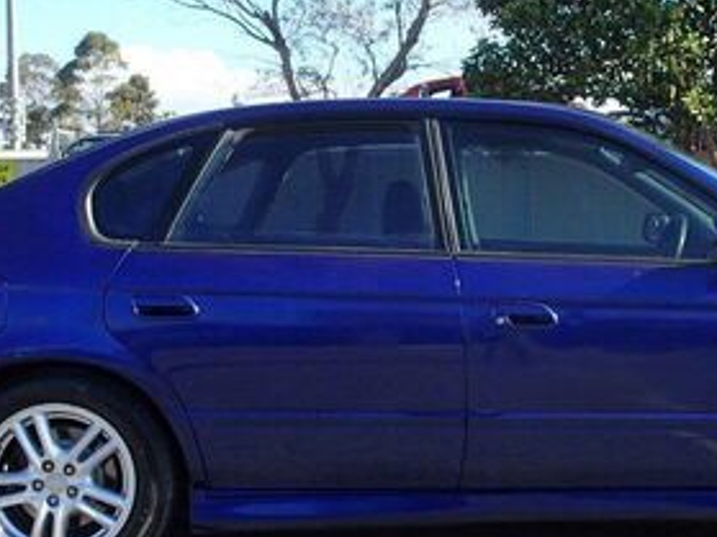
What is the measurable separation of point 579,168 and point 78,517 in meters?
2.02

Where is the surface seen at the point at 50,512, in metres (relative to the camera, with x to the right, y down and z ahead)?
(-1.00, 0.80, 4.59)

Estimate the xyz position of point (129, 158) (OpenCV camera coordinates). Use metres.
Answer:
(-0.77, -0.38, 4.78)

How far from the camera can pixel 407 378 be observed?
4397 mm

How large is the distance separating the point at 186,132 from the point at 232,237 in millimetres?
424

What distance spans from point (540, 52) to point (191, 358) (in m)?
13.4

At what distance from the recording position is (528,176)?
4580 mm

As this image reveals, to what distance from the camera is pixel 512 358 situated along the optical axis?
4340mm

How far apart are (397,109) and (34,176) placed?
1268mm

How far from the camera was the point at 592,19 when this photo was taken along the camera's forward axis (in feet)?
54.9

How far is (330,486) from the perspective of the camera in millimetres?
4536

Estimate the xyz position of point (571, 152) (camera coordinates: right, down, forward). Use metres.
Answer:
(0.72, -0.39, 4.57)

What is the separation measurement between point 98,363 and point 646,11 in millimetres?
13077

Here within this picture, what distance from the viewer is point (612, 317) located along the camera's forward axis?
430 centimetres

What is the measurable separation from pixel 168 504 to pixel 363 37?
74.3ft

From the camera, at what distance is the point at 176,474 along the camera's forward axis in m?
4.62

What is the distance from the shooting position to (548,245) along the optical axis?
4.46 m

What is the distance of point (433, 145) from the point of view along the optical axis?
464cm
